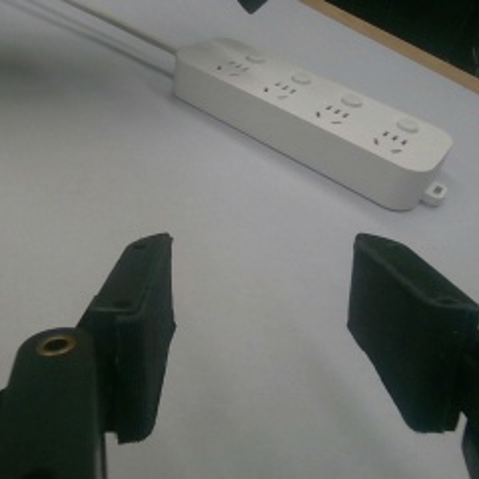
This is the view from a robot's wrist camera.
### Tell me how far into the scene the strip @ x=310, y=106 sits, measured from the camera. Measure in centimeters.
It's 28.8 centimeters away.

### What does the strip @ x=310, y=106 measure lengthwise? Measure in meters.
close to 0.193 meters

